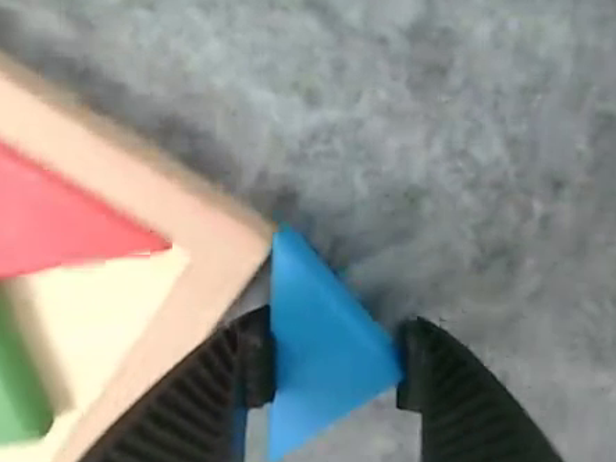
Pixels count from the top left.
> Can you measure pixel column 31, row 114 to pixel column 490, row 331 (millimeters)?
From pixel column 31, row 114 to pixel column 490, row 331 it is 90 mm.
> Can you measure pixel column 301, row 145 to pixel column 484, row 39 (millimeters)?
From pixel column 301, row 145 to pixel column 484, row 39 it is 35 mm.
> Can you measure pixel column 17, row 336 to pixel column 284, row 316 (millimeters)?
From pixel column 17, row 336 to pixel column 284, row 316 it is 57 mm.
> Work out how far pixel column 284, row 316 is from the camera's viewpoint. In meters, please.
The distance between the lens and pixel column 284, row 316 is 0.110 m.
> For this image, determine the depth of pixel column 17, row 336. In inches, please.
Relative to the camera, pixel column 17, row 336 sits at a depth of 5.1 in.
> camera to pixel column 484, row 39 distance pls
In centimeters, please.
The z-distance from the camera to pixel column 484, row 39 is 10.0 cm.
